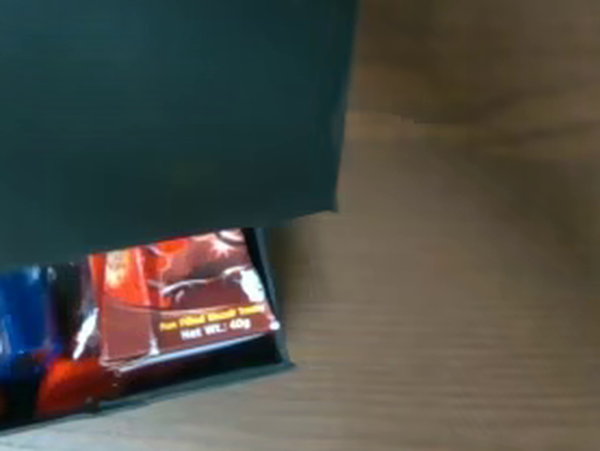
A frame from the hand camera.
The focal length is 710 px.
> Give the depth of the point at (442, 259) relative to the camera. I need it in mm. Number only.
384
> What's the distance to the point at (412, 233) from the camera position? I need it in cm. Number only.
38.4
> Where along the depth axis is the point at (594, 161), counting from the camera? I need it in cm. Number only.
40.4
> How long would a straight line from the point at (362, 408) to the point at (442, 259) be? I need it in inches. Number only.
3.6
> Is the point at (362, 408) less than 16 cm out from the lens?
Nope
